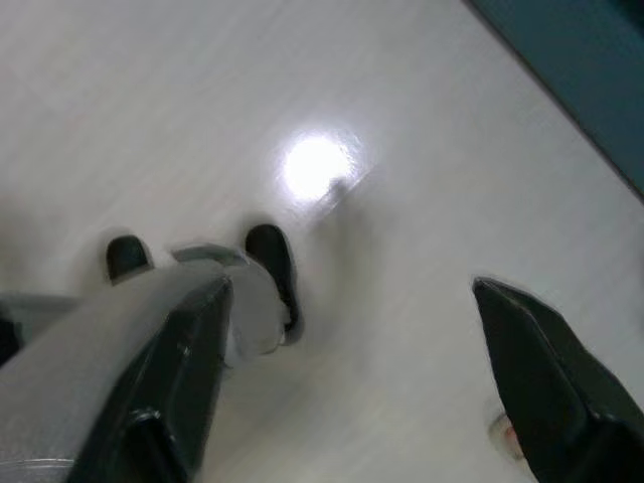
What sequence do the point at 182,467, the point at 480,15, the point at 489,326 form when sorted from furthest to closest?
the point at 480,15 > the point at 489,326 > the point at 182,467

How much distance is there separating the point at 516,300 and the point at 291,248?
21.59 inches

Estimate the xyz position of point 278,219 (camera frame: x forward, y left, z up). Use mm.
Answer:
(642, 69, 27)

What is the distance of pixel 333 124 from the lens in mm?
630

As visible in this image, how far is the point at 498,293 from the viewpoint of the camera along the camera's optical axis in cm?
10.0

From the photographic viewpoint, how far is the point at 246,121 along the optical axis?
65.5cm

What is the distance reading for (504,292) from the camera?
9.8 centimetres

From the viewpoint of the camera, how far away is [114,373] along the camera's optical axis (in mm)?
70

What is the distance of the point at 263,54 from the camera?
644 mm

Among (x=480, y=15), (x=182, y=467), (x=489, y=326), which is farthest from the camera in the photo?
(x=480, y=15)

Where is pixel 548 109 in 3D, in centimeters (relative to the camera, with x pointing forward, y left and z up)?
(62.1, -34.7, 19.6)

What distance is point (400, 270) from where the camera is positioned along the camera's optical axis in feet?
2.079

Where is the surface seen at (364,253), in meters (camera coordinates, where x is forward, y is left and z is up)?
(0.633, -0.066, -0.025)

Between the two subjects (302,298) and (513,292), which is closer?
(513,292)

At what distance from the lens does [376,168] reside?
62.2cm

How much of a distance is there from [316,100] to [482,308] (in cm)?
58.3

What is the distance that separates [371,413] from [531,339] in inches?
25.35

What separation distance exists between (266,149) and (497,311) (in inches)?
23.46

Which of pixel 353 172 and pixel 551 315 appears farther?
pixel 353 172

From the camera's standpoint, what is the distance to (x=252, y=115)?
0.654 m

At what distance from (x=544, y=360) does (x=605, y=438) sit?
0.016m

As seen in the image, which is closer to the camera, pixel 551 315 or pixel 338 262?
pixel 551 315

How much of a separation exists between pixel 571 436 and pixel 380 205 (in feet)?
1.851
